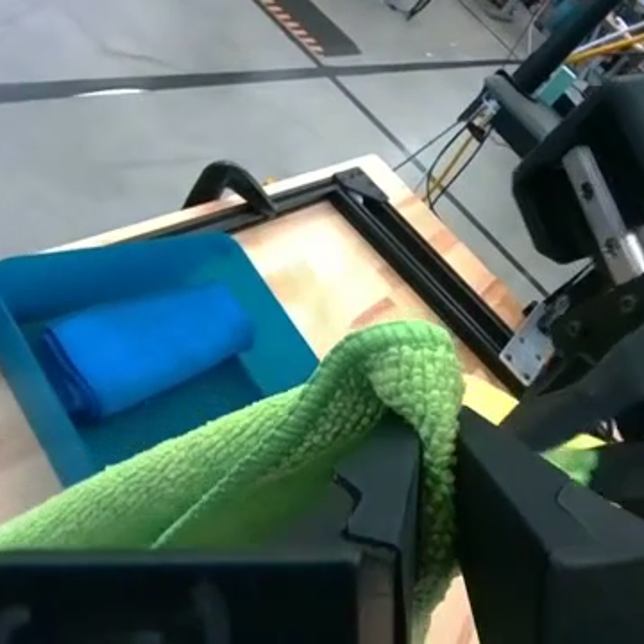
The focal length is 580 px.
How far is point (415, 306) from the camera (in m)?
0.685
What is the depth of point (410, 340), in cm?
9.4
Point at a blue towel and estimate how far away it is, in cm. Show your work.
Position in the image: (151, 340)
Edge pixels: (131, 299), (162, 393)
Apparent size = sqrt((162 - 131)^2 + (393 - 299)^2) = 99 px
Real size: about 7.3 cm
Distance from the camera = focal length * real size / apparent size = 580 * 7.3 / 99 = 42.8 cm
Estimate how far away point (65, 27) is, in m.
1.929
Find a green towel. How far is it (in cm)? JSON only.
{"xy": [406, 387], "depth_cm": 9.1}
